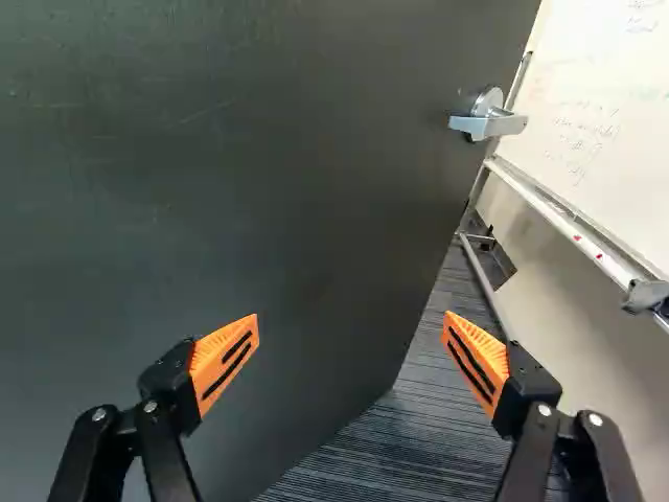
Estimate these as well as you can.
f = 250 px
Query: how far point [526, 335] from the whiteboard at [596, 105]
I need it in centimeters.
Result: 95.8
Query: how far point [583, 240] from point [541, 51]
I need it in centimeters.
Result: 106.8
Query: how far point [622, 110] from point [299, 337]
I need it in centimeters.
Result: 117.3
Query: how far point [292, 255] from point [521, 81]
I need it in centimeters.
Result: 173.8
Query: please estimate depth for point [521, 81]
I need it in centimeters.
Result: 133.2
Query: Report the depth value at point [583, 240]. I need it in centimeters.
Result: 78.7
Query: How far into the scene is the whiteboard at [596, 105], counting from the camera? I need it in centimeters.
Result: 84.9
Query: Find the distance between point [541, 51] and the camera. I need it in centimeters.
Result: 119.4
